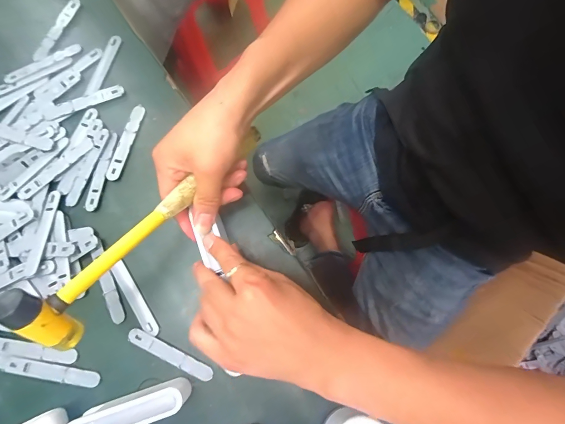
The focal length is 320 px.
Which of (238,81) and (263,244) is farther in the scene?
(263,244)

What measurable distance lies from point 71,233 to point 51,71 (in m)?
0.20

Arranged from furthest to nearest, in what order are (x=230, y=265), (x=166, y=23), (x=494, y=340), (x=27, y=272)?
(x=166, y=23) > (x=494, y=340) > (x=27, y=272) > (x=230, y=265)

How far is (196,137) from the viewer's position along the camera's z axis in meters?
0.28

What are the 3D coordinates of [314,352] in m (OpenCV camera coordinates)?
(0.025, 0.109, 0.243)

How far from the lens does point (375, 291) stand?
0.53m

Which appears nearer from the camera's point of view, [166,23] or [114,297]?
[114,297]

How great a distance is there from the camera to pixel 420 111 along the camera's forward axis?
410 millimetres

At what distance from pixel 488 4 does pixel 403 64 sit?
1020 millimetres

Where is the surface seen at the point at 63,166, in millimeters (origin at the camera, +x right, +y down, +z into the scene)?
(-245, -51, 367)

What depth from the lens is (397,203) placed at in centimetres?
48.9

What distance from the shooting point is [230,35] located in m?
1.31

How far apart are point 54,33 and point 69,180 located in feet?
0.64

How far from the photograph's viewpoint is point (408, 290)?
47.2 cm

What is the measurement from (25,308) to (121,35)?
13.43 inches

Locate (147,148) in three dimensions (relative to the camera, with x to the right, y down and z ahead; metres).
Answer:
(-0.157, -0.074, 0.379)

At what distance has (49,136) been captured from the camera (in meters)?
0.38

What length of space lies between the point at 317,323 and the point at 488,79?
1.069 ft

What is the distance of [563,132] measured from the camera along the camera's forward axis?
30.9 cm

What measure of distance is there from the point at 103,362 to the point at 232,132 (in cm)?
27.1

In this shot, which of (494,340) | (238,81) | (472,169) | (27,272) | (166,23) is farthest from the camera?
(166,23)

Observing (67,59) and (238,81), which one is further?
(67,59)

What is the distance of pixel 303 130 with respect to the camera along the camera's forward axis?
654 millimetres
